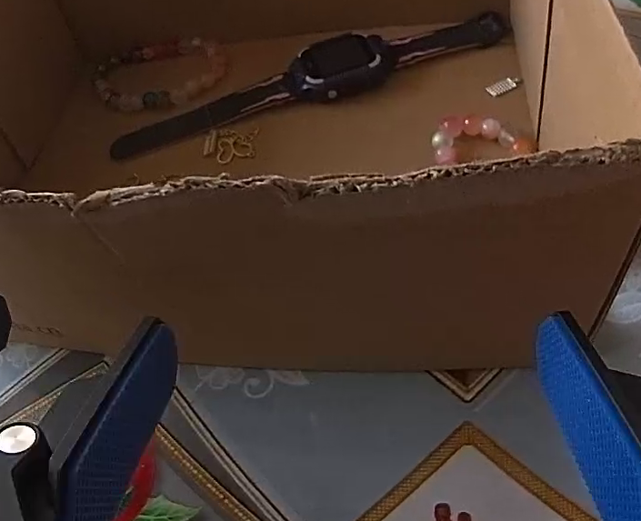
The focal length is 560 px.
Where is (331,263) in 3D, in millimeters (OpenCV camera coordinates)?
(3, 1, 131)

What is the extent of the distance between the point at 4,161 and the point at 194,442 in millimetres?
211

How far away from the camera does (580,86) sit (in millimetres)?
150

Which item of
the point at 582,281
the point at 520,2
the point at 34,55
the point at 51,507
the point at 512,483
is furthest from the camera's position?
the point at 34,55

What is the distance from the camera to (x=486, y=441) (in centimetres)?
17.5

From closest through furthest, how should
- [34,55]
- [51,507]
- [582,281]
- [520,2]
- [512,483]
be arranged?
[51,507]
[582,281]
[512,483]
[520,2]
[34,55]

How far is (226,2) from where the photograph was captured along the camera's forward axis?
309mm

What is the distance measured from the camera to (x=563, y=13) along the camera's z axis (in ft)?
0.530

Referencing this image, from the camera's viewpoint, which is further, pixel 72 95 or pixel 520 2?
pixel 72 95

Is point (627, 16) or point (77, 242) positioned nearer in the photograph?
point (77, 242)

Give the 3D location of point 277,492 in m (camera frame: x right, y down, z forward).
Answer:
(-0.015, 0.080, 0.180)

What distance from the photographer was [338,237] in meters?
0.121

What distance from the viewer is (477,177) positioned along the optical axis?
10.2 cm

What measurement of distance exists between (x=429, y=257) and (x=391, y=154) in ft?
0.440

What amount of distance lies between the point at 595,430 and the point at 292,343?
110 millimetres

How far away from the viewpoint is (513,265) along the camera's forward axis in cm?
12.7

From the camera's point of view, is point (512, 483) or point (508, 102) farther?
point (508, 102)

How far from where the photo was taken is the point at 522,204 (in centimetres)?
10.7

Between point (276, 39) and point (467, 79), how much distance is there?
0.409ft

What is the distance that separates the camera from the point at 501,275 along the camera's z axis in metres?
0.132

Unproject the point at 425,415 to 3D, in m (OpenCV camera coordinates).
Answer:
(0.035, 0.054, 0.185)

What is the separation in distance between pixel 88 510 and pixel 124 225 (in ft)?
0.229

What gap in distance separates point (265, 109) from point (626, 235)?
213 millimetres
